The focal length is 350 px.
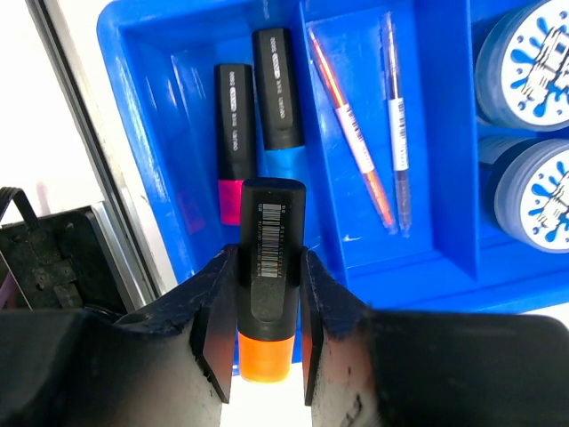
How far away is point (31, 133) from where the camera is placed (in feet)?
0.754

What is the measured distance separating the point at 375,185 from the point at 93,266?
0.217m

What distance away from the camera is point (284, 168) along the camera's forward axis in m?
0.232

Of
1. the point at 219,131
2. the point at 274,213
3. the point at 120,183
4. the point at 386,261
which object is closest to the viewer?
the point at 274,213

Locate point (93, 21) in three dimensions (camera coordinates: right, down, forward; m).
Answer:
(-0.120, -0.123, 0.218)

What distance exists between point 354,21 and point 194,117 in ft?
0.394

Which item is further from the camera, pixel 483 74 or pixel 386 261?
pixel 386 261

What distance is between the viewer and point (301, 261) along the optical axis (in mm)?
134

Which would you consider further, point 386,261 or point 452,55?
point 386,261

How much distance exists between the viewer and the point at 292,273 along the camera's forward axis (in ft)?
0.464

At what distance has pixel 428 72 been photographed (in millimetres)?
222

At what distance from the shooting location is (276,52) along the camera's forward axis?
0.696ft

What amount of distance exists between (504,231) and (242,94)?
18.4cm

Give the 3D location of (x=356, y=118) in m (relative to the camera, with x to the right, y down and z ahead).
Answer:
(0.050, -0.067, 0.239)

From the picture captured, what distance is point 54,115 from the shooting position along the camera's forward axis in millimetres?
227

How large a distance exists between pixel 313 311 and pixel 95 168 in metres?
0.216

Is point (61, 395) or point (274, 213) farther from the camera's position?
point (274, 213)

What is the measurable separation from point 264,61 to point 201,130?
0.200ft

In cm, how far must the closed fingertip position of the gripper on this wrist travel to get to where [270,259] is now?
1.2

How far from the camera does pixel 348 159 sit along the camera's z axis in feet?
0.813

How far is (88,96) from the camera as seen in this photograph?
0.756 ft

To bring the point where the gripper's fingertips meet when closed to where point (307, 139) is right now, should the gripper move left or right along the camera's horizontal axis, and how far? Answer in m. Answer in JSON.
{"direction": "right", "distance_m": 0.021}

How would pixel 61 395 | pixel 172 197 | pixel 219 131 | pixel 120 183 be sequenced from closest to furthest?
pixel 61 395 → pixel 172 197 → pixel 219 131 → pixel 120 183

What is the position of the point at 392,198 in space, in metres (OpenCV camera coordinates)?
(0.079, -0.013, 0.256)

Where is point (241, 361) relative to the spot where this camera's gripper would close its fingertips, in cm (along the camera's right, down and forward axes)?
(-1.4, 5.2, 1.6)

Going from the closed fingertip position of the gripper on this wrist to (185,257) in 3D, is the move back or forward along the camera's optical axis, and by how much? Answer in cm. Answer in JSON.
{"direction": "forward", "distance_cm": 3.3}

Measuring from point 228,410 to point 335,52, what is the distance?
310 millimetres
